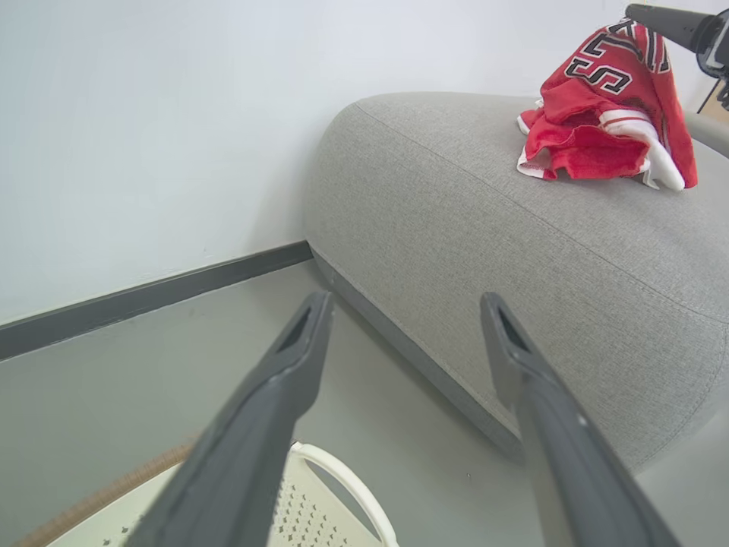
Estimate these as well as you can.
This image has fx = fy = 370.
The distance from the camera to the clothing seen at (x=602, y=114) is 345 mm.
The distance between the lens and the seat seen at (x=523, y=251) is 340 mm.
The Euclidean distance from the clothing seen at (x=602, y=114) to point (x=450, y=71) measures 399 mm.
The range from the camera to point (x=577, y=118) is 368 mm.
